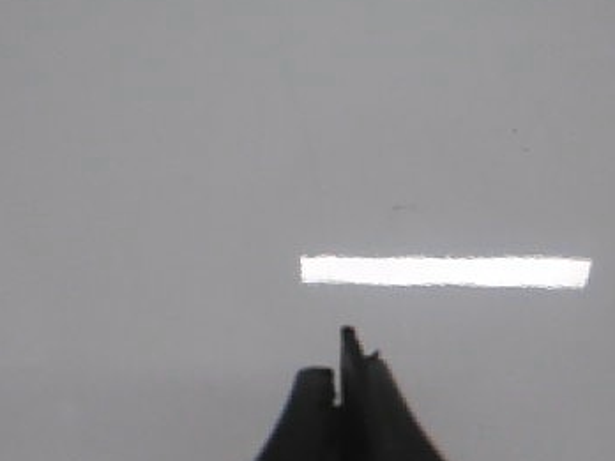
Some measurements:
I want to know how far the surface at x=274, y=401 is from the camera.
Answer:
Approximately 0.332 m
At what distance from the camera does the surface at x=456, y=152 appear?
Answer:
Approximately 0.337 m
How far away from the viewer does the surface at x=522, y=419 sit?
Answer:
Approximately 0.324 m
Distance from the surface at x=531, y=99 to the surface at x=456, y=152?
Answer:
Approximately 0.036 m
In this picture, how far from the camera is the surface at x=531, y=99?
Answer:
Approximately 0.337 m
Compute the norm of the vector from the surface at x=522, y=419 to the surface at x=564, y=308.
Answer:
Approximately 0.044 m
